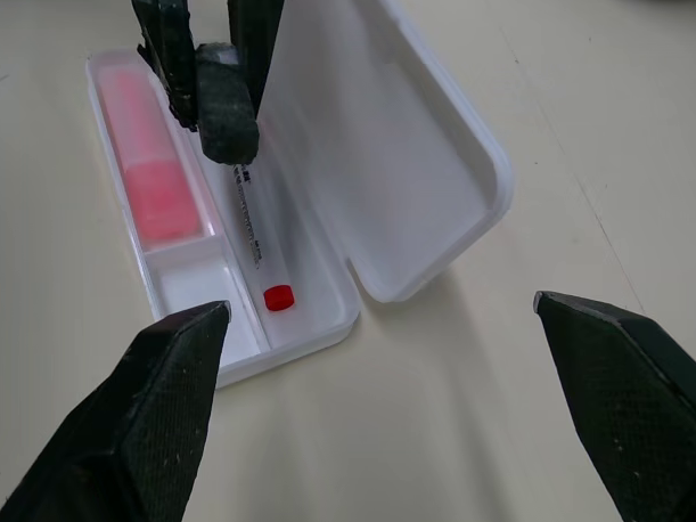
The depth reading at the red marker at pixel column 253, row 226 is 22.1 centimeters.
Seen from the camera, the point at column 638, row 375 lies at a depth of 6.9 centimeters.
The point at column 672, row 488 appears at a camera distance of 6.2 centimeters.
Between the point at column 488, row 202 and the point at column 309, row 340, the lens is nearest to the point at column 488, row 202.
